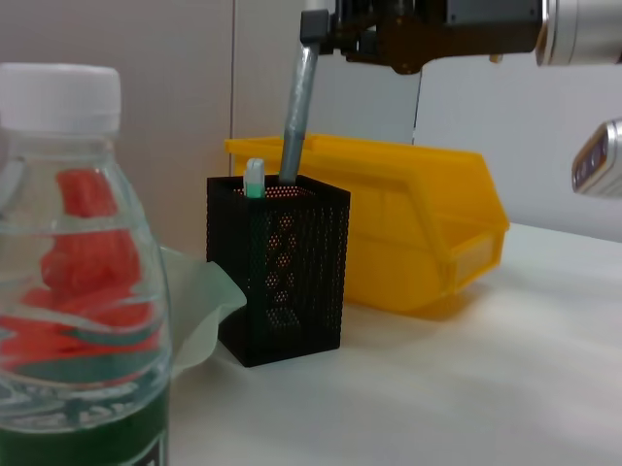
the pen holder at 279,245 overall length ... 5.0 inches
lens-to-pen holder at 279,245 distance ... 14.1 inches
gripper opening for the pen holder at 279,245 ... 3.0 inches
